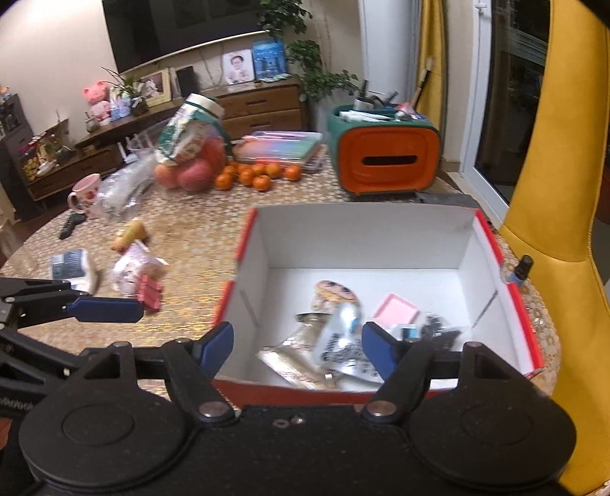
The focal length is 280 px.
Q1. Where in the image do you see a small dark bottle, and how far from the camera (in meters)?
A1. (520, 269), 0.30 m

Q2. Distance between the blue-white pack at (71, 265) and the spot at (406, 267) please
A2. 0.57 m

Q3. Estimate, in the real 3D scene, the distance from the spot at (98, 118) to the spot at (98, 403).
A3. 2.49 m

